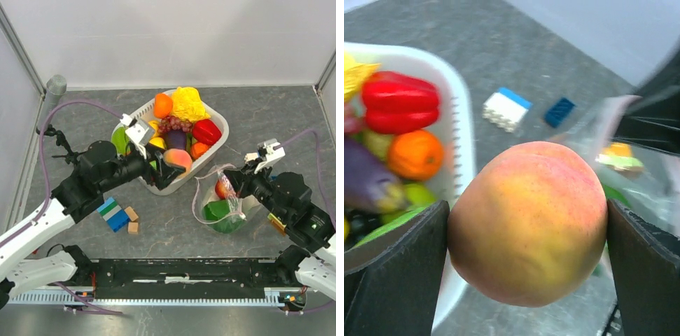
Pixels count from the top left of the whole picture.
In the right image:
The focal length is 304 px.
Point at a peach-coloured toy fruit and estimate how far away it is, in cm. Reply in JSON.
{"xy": [531, 203], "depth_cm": 11.7}
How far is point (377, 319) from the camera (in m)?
0.075
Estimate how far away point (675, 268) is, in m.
0.075
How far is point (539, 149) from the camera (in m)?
0.142
